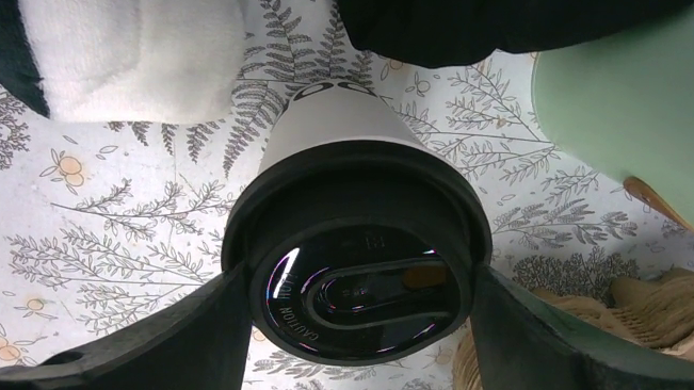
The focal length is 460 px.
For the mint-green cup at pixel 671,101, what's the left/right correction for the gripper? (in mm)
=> 112 to the right
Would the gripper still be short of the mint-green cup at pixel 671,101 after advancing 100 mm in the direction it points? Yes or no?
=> no
